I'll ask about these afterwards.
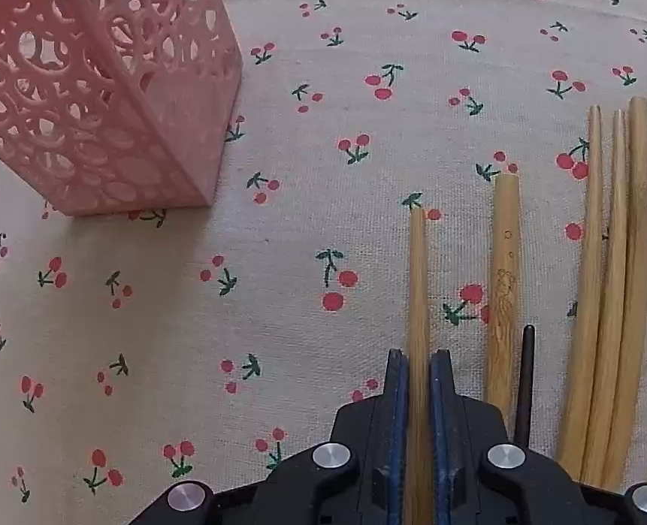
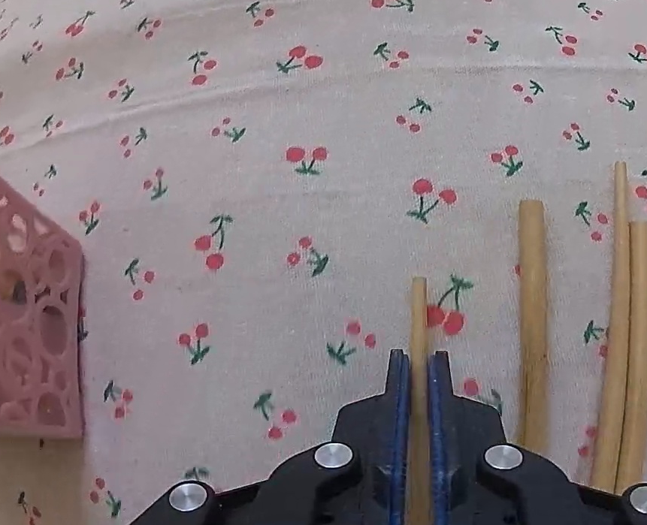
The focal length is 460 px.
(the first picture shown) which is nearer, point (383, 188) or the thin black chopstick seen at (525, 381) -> The thin black chopstick seen at (525, 381)
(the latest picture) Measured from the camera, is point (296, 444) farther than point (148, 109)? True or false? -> False
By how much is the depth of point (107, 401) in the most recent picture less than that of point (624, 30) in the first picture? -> 2.4 centimetres
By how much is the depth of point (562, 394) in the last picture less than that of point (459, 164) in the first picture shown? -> 2.9 centimetres
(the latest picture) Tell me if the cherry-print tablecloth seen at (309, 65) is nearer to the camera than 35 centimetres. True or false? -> True
